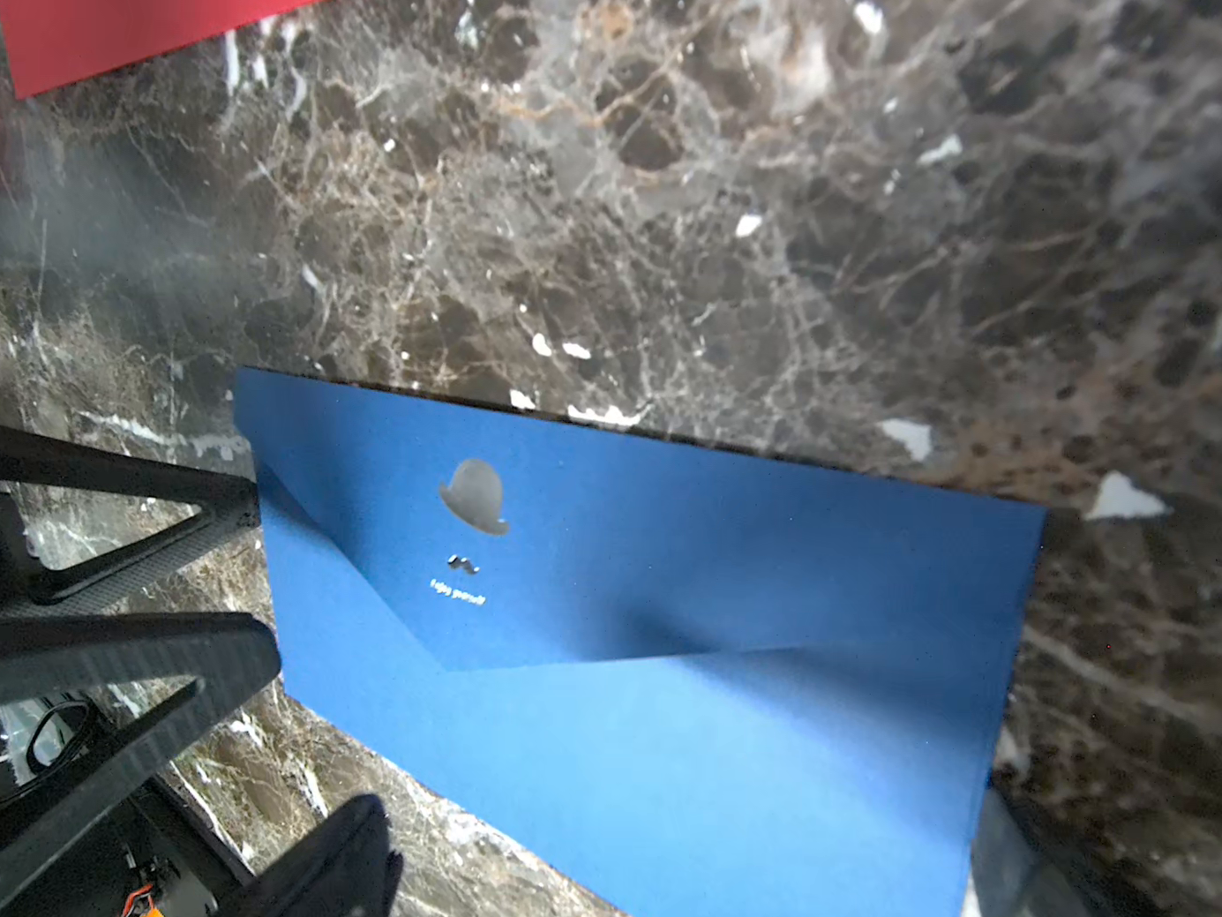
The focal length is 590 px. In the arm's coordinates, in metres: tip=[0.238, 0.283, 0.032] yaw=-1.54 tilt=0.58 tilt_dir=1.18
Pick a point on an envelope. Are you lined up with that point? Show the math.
Envelope: at (668, 668)
Where the gripper would land: (748, 732)
Offset right in the picture ≈ -0.018 m
Offset up in the picture ≈ 0.008 m
Picture right, in the arm's axes = (cos(yaw), sin(yaw)) = (cos(-1.54), sin(-1.54)) = (0.031, -1.000)
Picture up, in the arm's axes = (-sin(yaw), cos(yaw)) = (1.000, 0.031)
Move = offset right × picture right + offset up × picture up = -0.018 × (0.031, -1.000) + 0.008 × (1.000, 0.031) = (0.007, 0.018) m
Goal = tip + move = (0.238, 0.283) + (0.007, 0.018) = (0.245, 0.301) m
Distance to move = √(0.007² + 0.018²) = 0.019 m
Lined up (within 0.02 m)? 0.019 < 0.02, so yes
